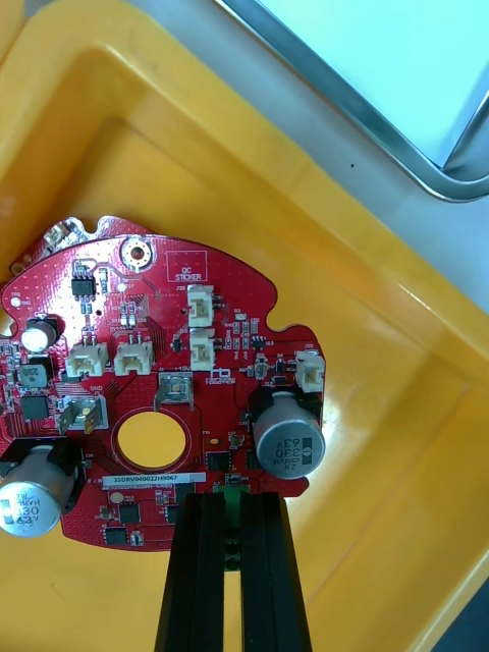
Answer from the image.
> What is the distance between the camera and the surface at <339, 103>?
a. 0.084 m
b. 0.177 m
b.
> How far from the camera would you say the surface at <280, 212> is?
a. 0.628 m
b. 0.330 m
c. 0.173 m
c.
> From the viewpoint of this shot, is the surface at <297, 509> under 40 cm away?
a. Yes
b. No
a.
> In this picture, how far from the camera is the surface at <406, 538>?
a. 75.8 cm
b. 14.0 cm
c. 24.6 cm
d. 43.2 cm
c.
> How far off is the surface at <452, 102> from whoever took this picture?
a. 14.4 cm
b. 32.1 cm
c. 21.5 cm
c.
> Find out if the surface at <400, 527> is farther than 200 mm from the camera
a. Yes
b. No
a.
